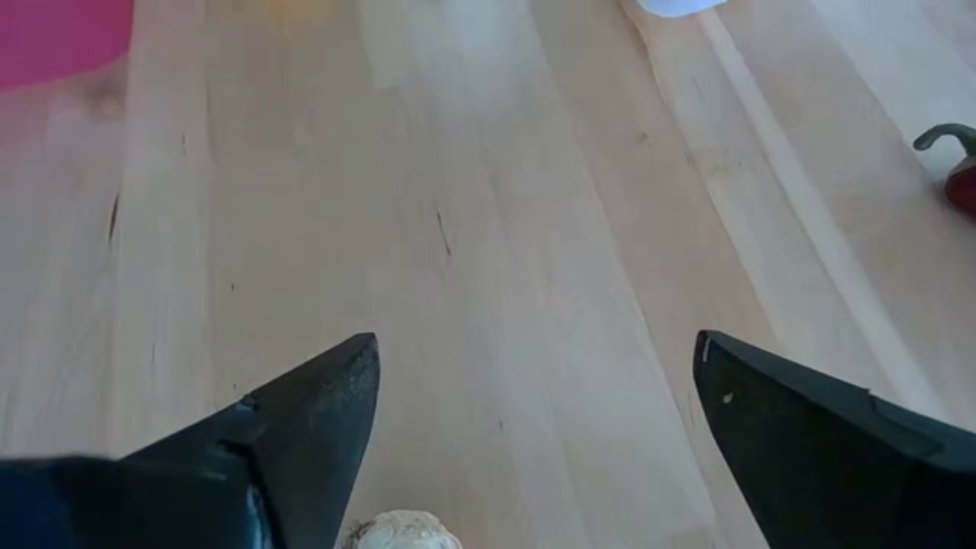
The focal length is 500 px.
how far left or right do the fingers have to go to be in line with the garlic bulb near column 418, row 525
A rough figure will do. left: 0.03 metres
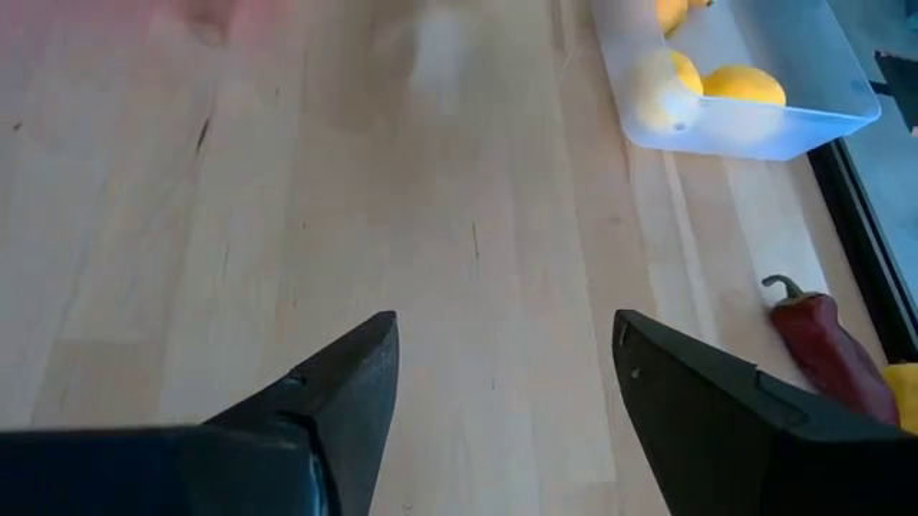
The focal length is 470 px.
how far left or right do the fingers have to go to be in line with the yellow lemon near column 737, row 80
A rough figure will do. right: 0.20 metres
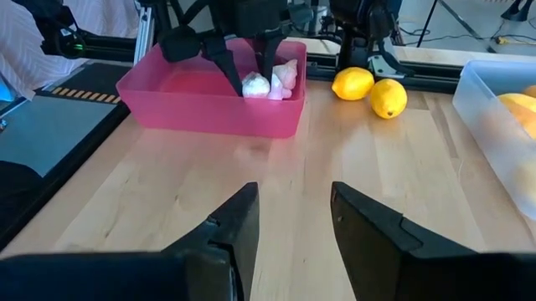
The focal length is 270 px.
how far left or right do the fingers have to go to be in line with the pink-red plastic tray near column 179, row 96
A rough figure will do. left: 0.12 metres
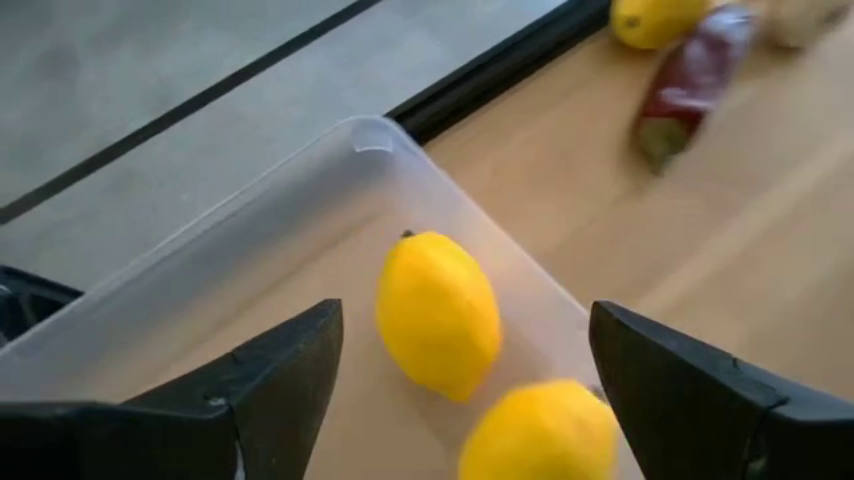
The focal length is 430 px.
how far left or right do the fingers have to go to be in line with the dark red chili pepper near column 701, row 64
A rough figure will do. right: 0.14 metres
